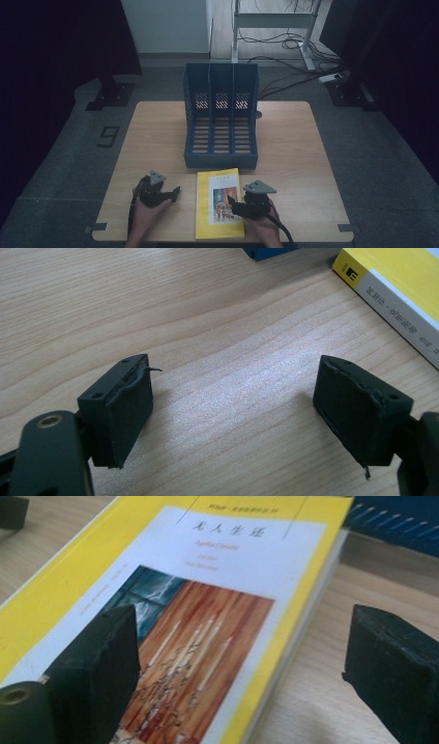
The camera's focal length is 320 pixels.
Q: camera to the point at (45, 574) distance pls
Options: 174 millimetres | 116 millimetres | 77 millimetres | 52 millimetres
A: 174 millimetres
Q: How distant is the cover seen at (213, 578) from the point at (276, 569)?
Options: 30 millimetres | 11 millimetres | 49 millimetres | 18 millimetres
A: 30 millimetres
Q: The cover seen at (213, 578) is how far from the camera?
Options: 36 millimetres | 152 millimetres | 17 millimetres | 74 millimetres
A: 152 millimetres
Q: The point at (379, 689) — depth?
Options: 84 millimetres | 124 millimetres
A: 84 millimetres
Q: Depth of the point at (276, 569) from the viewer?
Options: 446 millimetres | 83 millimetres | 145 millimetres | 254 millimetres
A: 145 millimetres
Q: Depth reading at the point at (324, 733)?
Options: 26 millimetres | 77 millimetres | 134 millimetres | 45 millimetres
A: 134 millimetres
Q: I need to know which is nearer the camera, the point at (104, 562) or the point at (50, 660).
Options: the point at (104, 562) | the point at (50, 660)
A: the point at (50, 660)
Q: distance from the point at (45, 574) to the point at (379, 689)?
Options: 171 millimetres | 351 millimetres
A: 171 millimetres
